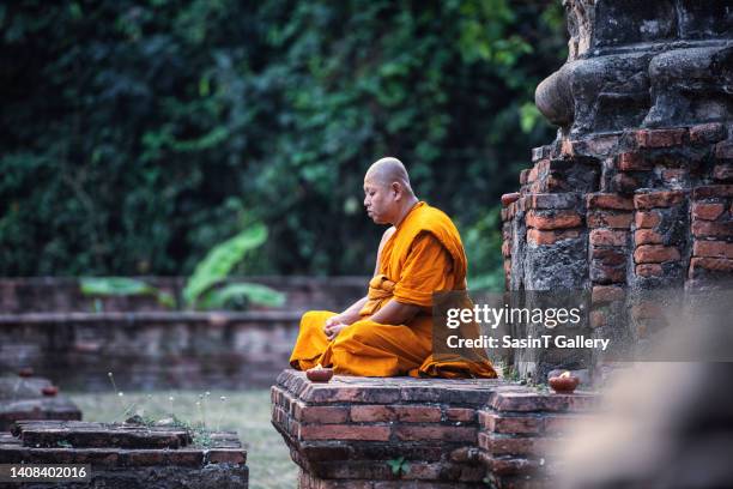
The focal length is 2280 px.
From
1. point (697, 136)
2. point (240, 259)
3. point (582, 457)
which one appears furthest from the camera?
point (240, 259)

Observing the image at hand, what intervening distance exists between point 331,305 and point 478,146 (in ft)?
15.3

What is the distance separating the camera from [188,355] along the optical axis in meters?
23.6

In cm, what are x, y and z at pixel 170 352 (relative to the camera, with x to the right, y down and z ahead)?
(-201, 111, 2348)

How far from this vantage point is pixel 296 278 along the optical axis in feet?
98.2

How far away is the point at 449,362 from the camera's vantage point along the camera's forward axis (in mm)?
9867

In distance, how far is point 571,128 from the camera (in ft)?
31.1

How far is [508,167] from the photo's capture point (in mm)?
31297

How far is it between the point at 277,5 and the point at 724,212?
24.7 m

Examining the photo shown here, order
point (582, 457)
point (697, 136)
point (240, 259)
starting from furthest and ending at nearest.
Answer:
1. point (240, 259)
2. point (697, 136)
3. point (582, 457)

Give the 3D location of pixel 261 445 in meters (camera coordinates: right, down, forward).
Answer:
(-0.72, 1.39, 15.78)

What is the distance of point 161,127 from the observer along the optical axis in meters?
33.2

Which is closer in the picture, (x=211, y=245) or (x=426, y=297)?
(x=426, y=297)

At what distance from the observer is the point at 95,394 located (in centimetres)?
2236

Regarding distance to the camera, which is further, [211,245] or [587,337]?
[211,245]

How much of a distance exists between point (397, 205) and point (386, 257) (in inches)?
9.7

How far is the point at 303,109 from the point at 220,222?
2.07m

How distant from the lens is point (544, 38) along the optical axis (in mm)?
27453

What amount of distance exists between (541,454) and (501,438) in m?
0.16

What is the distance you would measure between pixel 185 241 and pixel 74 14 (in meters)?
3.64

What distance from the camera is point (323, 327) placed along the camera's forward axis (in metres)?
10.7

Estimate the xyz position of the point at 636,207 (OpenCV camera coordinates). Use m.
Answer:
(1.02, -0.14, 8.66)

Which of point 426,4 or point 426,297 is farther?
point 426,4
